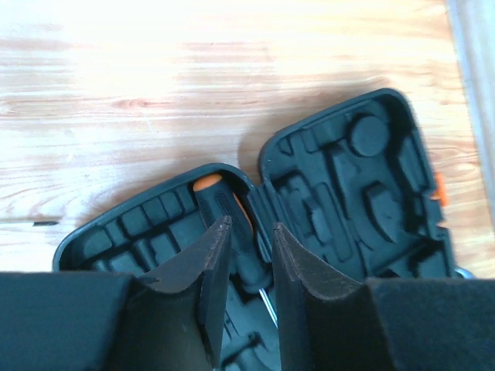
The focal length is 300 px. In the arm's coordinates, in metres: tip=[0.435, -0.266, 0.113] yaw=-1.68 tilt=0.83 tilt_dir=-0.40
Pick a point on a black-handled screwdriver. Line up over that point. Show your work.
Black-handled screwdriver: at (217, 200)
Spot straight below the gripper: (222, 205)
Offset right in the picture ~ -0.004 m
Offset up in the picture ~ 0.004 m
Picture right, in the arm's axes = (cos(yaw), sin(yaw)) = (cos(-1.68), sin(-1.68)) = (-0.109, -0.994)
Picture up, in the arm's axes = (-sin(yaw), cos(yaw)) = (0.994, -0.109)
Move = offset right * picture right + offset up * picture up = -0.004 * (-0.109, -0.994) + 0.004 * (0.994, -0.109) = (0.004, 0.004) m
New position = tip + move = (0.435, -0.266) + (0.004, 0.004) = (0.439, -0.262) m
Length of the move = sqrt(0.004**2 + 0.004**2) = 0.006 m
Lined up to begin with (within 0.02 m)? 0.006 < 0.02, so yes
